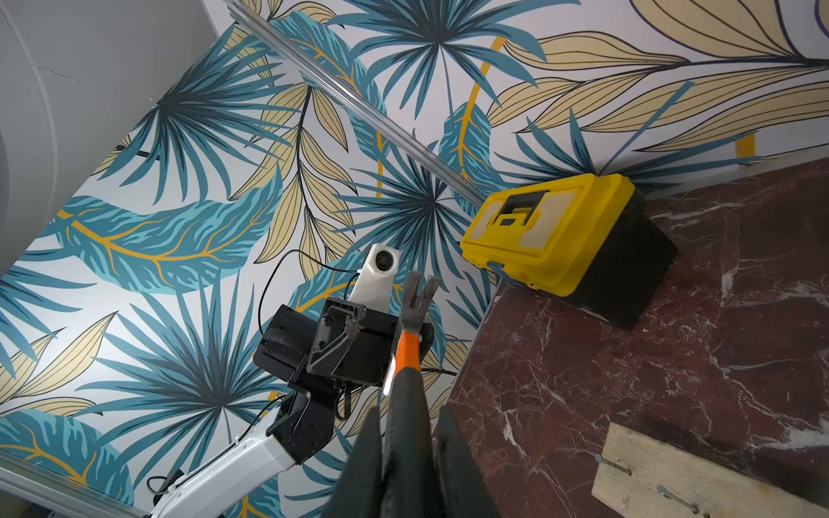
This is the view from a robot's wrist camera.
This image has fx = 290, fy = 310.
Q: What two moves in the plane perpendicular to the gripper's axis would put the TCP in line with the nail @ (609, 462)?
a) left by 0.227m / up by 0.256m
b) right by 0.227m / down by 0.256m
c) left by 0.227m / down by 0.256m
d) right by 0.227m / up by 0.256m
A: b
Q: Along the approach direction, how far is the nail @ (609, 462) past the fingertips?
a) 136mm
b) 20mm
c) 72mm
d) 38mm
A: a
